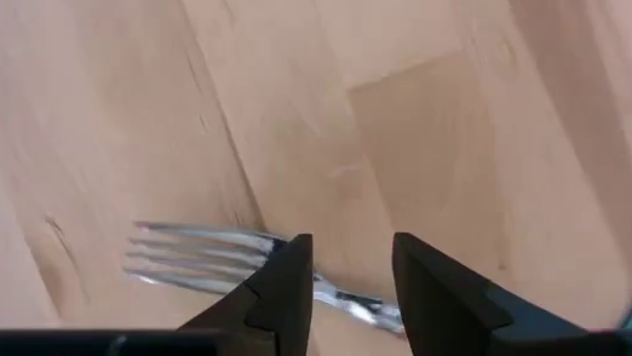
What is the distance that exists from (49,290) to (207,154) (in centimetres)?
8.5

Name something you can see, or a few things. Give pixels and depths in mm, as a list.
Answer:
- fork [197,258]: 152 mm

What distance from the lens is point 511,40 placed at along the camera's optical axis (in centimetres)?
14.2

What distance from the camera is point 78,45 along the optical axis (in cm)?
14.9

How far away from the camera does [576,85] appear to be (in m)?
0.14

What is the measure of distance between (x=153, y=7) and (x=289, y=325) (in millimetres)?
132

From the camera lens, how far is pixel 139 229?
5.99 inches

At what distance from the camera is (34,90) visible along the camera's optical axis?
151 millimetres

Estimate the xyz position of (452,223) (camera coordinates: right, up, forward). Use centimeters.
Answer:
(5.1, -1.7, 14.7)

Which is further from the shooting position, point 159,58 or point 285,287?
point 159,58

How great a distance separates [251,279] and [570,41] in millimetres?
142

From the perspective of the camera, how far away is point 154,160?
0.493 feet

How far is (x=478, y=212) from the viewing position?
0.479 ft

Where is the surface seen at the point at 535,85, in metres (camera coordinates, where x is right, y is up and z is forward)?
(0.081, 0.034, 0.142)

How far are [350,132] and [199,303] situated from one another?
88 mm

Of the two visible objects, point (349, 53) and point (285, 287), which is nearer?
point (285, 287)

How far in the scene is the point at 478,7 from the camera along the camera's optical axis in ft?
0.46
